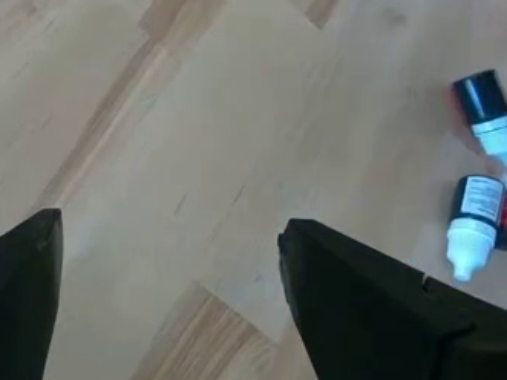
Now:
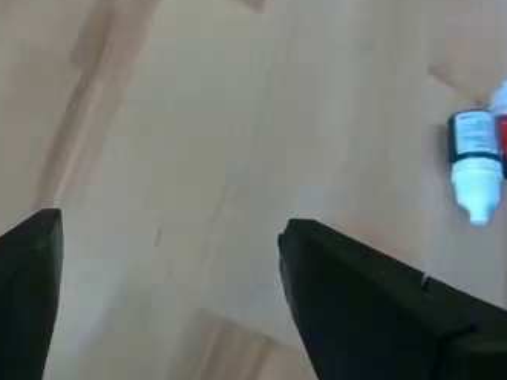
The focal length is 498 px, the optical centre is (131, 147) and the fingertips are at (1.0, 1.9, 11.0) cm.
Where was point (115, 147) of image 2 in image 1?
[160, 117]
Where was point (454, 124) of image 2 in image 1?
[464, 185]
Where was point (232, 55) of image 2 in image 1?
[284, 63]
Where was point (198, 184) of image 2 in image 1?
[223, 172]
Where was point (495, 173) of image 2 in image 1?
[488, 239]
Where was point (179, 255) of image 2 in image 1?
[192, 230]
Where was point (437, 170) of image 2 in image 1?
[437, 223]
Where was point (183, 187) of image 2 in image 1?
[209, 171]
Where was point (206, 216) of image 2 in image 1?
[222, 202]
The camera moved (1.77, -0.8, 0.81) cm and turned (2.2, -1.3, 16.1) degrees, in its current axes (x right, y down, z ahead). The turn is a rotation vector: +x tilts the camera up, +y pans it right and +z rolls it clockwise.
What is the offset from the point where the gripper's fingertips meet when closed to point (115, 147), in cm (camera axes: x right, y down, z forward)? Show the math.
Same point in image 1: (160, 117)
Lens distortion: small
With the camera's turn undone = (160, 117) rotated by (-2.2, 1.3, -16.1) degrees = (164, 127)
Parallax in x = 164 - 115 = 49 px
Pixels from centre = 164 - 131 = 33 px
Depth = (focal length × move right - pixels from centre × move ahead) / parallax = (498 × 1.77 - 33 × 0.81) / 49 = (881.46 - 26.73) / 49 = 854.73 / 49 = 17.4 cm
Right of the camera = (x - centre x) × depth / focal length = (115 - 131) × 17.4 / 498 = -0.6 cm
Down from the camera = (y - centre y) × depth / focal length = (147 - 147) × 17.4 / 498 = 0.0 cm
From the fingertips = (right, down, depth) - fingertips = (-0.6, 0.0, 17.4) - (1.0, 1.9, 11.0) = (-1.6, -1.9, 6.4) cm
If I closed now, would that point be between the fingertips? no
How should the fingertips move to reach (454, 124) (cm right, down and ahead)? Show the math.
Same point in image 1: (464, 185)
Lens distortion: small
With the camera's turn undone = (464, 185) rotated by (-2.2, 1.3, -16.1) degrees = (481, 108)
Parallax in x = 481 - 454 = 27 px
Pixels from centre = 481 - 131 = 350 px
Depth = (focal length × move right - pixels from centre × move ahead) / parallax = (498 × 1.77 - 350 × 0.81) / 27 = (881.46 - 283.5) / 27 = 597.96 / 27 = 22.1 cm
Right of the camera ≈ 14.5 cm
Down from the camera ≈ -1.0 cm
From the fingertips = (right, down, depth) - fingertips = (14.5, -1.0, 22.1) - (1.0, 1.9, 11.0) = (13.5, -2.9, 11.1) cm
If I closed now, would that point be between the fingertips? no
